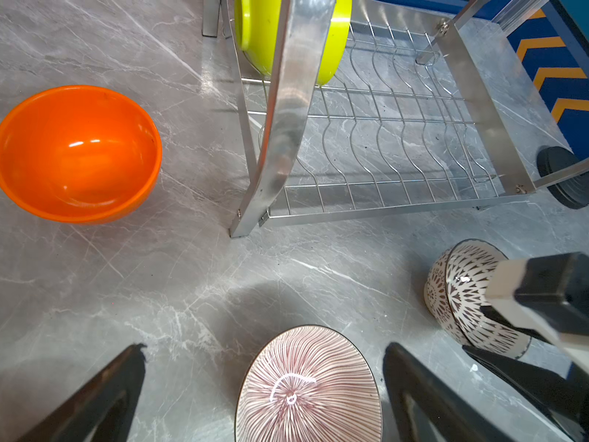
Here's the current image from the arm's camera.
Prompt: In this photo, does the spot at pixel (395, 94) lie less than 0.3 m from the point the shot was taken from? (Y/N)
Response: N

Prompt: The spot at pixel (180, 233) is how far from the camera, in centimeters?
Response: 23.3 cm from the camera.

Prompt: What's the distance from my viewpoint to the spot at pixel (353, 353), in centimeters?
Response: Roughly 20.7 cm from the viewpoint.

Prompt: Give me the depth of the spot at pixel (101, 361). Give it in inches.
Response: About 7.2 in.

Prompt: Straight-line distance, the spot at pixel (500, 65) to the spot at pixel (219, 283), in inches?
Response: They're about 28.5 in apart.

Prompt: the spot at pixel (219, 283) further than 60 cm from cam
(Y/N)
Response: N

